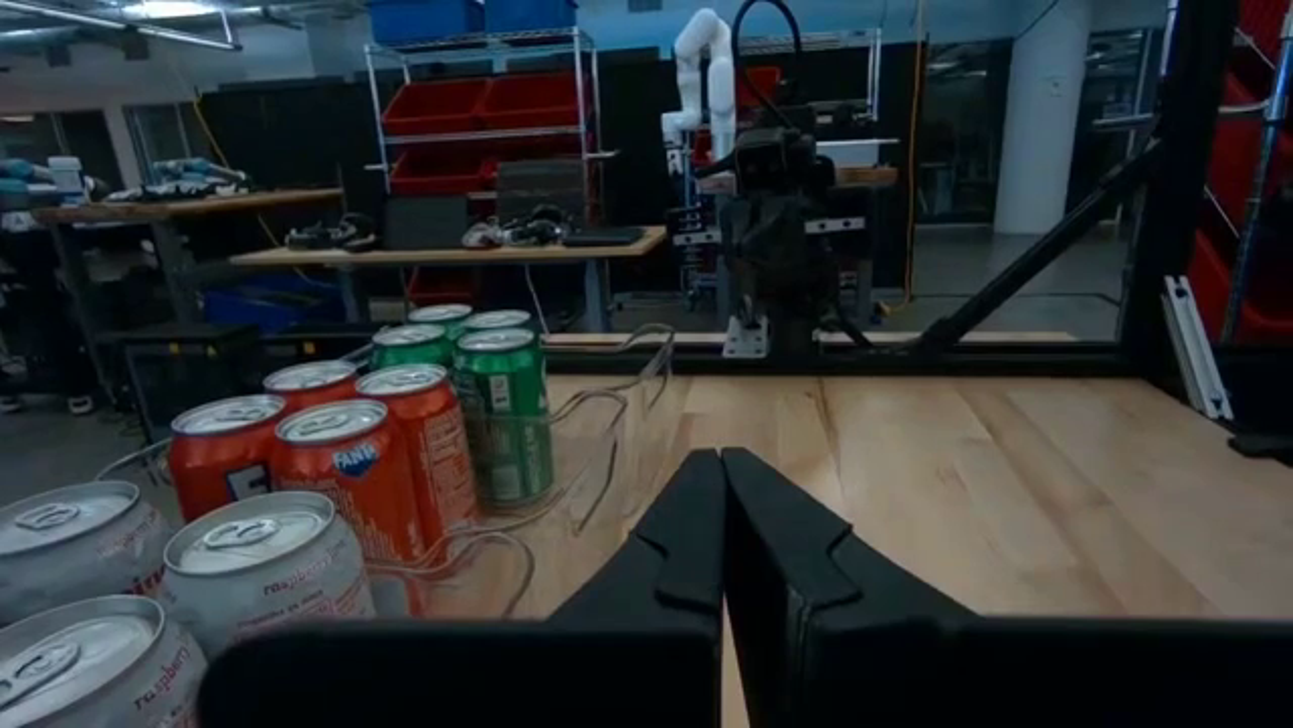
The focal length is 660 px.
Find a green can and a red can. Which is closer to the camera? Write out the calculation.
Green can: at (500, 385), depth ≈ 45.7 cm
Red can: at (223, 445), depth ≈ 32.8 cm
Compare the depths: 32.8 < 45.7
Closer to the camera: red can
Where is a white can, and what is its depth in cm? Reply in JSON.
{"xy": [102, 664], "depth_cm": 17.6}
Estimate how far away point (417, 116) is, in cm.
346.3
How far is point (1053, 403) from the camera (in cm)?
62.8
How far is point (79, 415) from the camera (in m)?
3.137
